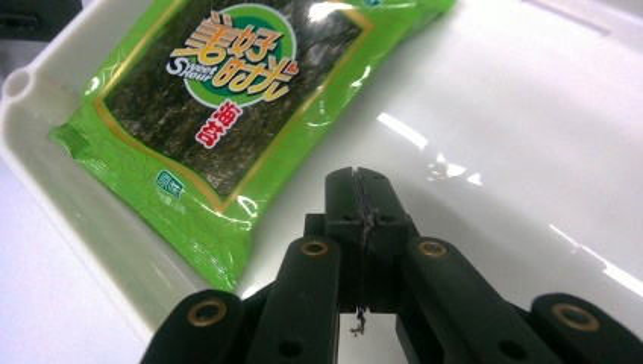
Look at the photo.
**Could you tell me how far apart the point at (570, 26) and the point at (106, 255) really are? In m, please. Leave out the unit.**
0.214

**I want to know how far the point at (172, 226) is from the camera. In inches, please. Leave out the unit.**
5.5

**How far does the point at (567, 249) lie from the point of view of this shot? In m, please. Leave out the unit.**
0.121

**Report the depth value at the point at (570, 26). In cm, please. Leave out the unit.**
14.2

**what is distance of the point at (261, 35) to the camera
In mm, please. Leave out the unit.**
144

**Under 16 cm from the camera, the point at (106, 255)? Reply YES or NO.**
YES

